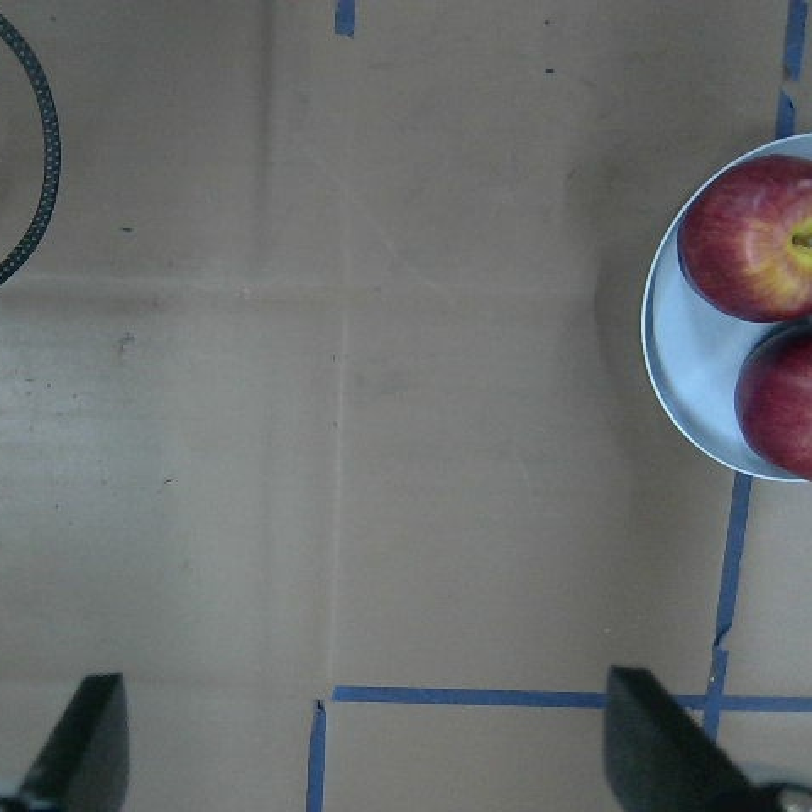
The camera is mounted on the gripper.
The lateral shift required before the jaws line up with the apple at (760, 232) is 7.6 in to the right.
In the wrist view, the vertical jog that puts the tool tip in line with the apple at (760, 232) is 4.5 in up.
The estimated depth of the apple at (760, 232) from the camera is 14.0 in.
